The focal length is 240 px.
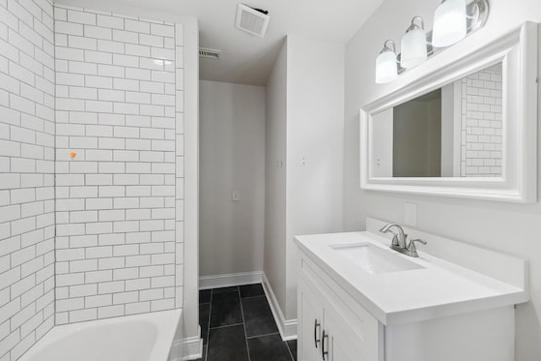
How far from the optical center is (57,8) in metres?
1.50

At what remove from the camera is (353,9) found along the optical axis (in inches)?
62.5

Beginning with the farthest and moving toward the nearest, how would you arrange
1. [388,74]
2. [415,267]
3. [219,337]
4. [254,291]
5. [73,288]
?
[254,291], [219,337], [73,288], [388,74], [415,267]

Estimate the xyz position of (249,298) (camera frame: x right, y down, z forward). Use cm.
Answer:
(-22, 124, 252)

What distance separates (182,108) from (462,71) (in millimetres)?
1630

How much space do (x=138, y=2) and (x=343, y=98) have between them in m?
1.64

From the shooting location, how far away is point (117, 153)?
1617 millimetres

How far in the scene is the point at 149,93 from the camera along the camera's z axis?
1.65 meters

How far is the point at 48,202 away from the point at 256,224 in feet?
6.31

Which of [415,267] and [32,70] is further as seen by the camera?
[32,70]

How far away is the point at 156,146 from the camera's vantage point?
1675 mm

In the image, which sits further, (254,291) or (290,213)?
(254,291)

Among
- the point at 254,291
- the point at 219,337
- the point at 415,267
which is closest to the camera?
the point at 415,267

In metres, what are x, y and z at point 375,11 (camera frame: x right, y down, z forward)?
(0.73, -1.17, 1.60)

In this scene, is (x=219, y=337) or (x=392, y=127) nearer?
(x=392, y=127)

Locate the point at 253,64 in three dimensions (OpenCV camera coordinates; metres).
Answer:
(-0.17, -1.18, 2.37)

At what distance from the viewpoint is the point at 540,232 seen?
78 centimetres

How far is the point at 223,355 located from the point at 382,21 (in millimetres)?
2565

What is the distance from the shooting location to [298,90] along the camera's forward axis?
6.16 feet

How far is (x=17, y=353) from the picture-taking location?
1281 millimetres

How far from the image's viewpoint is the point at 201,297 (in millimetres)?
2556

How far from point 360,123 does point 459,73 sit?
27.6 inches

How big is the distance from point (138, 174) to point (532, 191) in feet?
6.58
